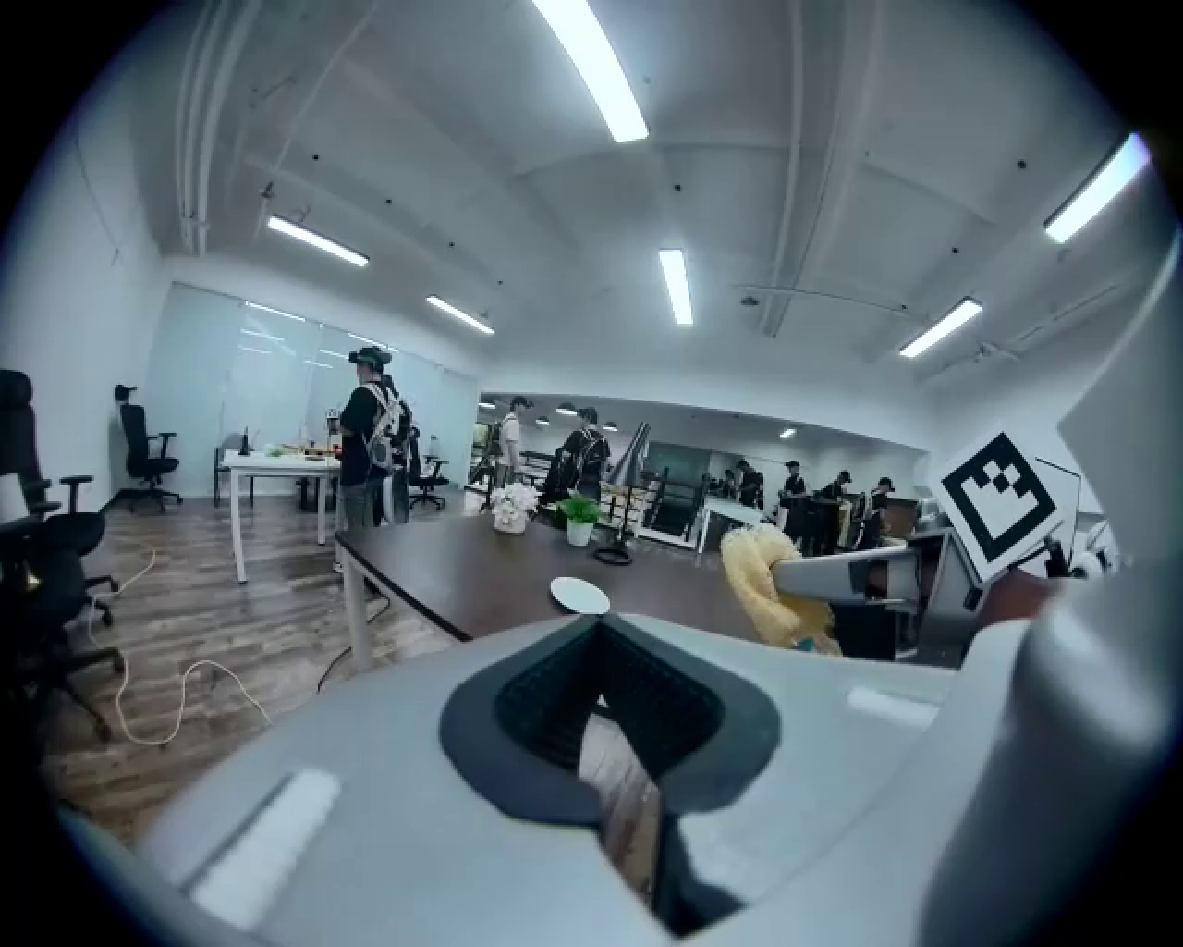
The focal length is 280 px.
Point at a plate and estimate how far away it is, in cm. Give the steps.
Location: (577, 594)
Edge pixels: (551, 596), (607, 596)
Apparent size = 607 − 551 = 56 px
True size ≈ 13.1 cm
Depth = focal length × true size / apparent size = 280 × 13.1 / 56 = 65.5 cm
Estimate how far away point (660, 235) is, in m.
2.332
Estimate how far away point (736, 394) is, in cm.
361.8
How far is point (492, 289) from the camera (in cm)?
381.8
